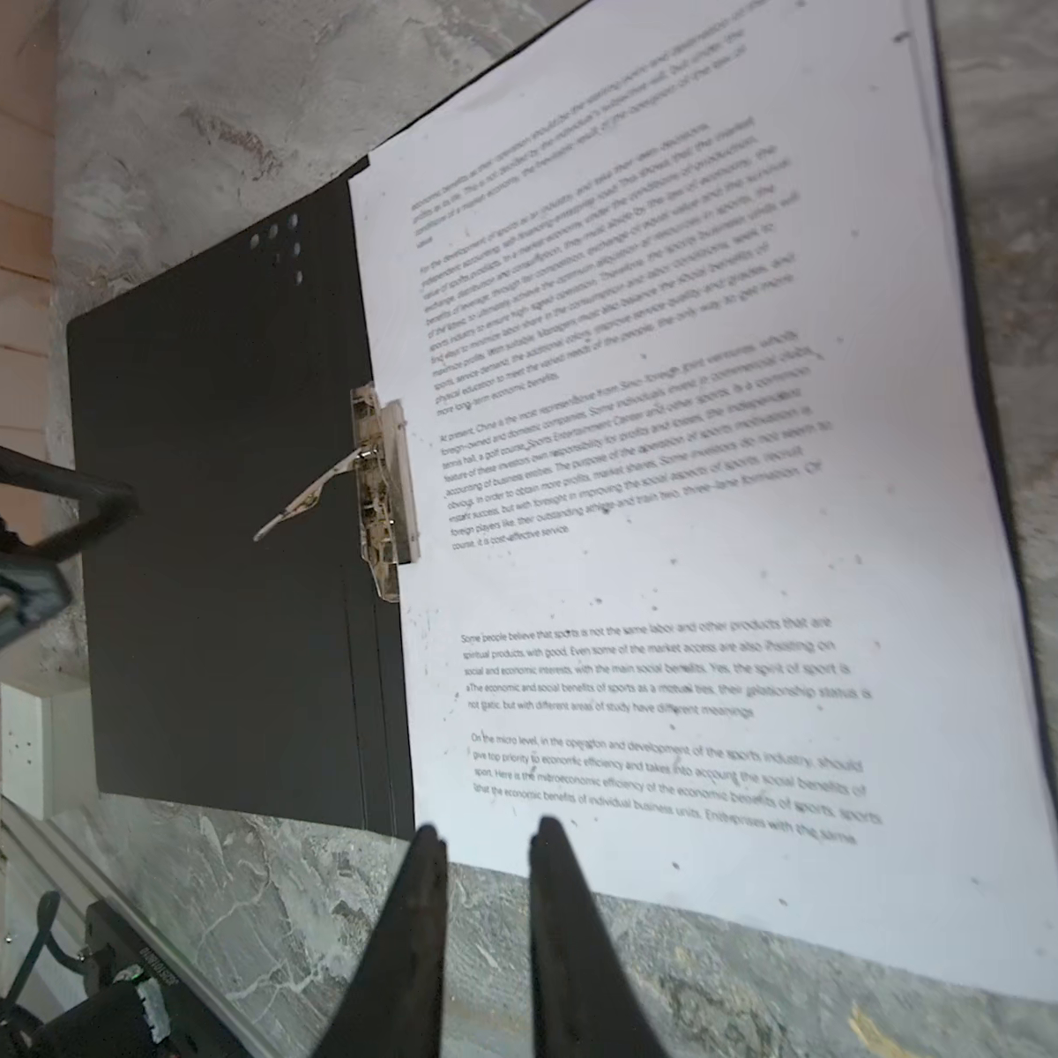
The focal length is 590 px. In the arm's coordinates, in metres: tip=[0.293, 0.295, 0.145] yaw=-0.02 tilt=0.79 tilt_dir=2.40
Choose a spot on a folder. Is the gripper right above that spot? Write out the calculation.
Folder: at (204, 596)
Going straight down, the gripper lands at: (703, 688)
Error right in the picture ≈ -0.298 m
Error up in the picture ≈ 0.012 m
Picture right, in the arm's axes = (cos(yaw), sin(yaw)) = (cos(-0.02), sin(-0.02)) = (1.000, -0.020)
Picture up, in the arm's axes = (-sin(yaw), cos(yaw)) = (0.020, 1.000)
Move = error right × picture right + error up × picture up = -0.298 × (1.000, -0.020) + 0.012 × (0.020, 1.000) = (-0.298, 0.018) m
Target = tip + move = (0.293, 0.295) + (-0.298, 0.018) = (-0.005, 0.313) m
Distance to move = √((-0.298)² + 0.018²) = 0.299 m
Lined up (within 0.02 m)? 0.299 ≥ 0.02, so no
